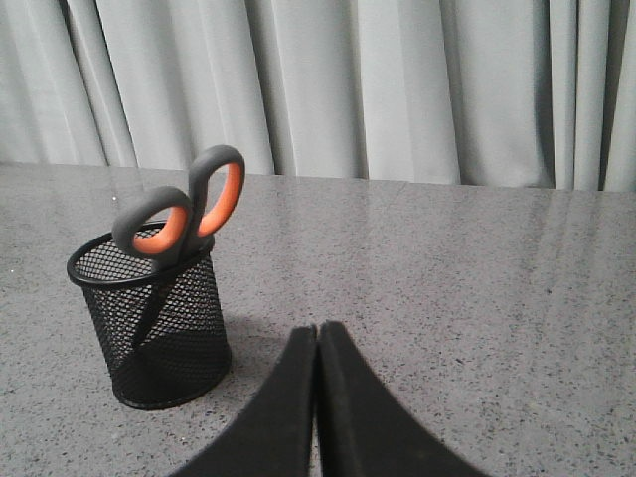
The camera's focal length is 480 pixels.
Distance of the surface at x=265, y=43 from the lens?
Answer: About 71.7 cm.
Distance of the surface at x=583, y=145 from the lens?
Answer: About 58.5 cm.
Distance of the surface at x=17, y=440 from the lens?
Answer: About 30.1 cm.
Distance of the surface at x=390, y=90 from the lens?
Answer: About 65.1 cm.
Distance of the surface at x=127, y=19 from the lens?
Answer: About 74.8 cm.
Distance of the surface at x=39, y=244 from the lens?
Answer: About 58.5 cm.
